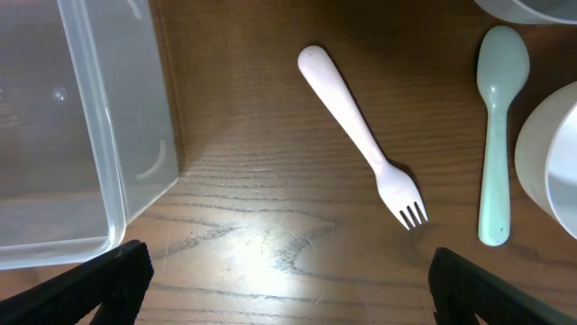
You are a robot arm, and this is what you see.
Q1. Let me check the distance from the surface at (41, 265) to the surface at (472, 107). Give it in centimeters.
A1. 38.3 centimeters

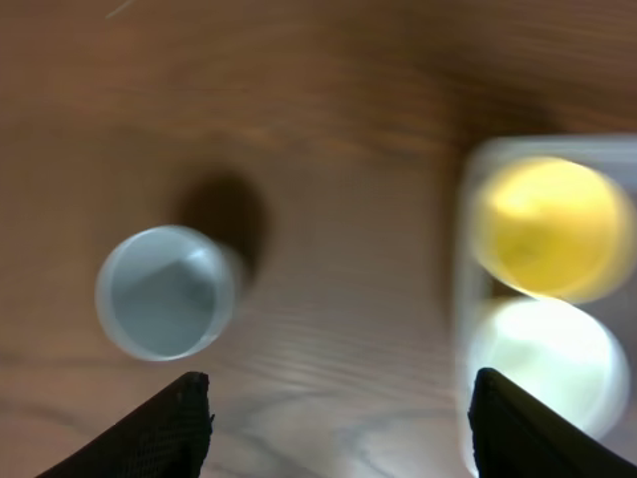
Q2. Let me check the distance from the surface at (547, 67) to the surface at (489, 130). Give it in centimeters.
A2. 6.2 centimeters

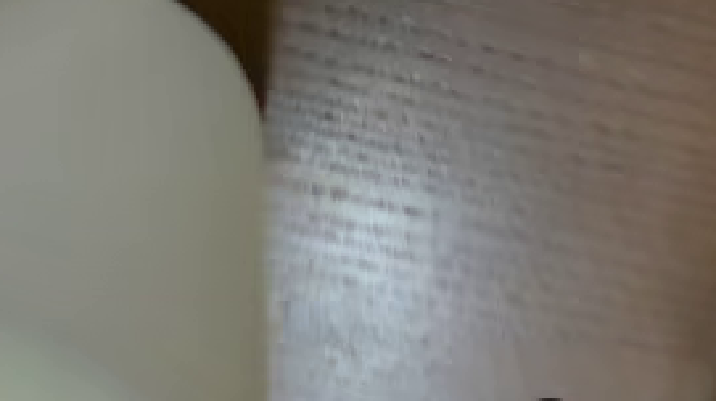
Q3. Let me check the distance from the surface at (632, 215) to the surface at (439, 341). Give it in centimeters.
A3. 4.4 centimeters

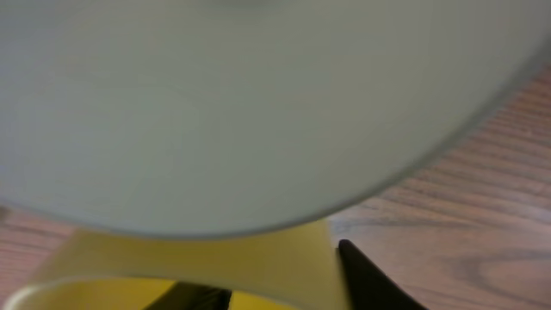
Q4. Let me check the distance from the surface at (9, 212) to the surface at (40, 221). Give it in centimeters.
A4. 1.6 centimeters

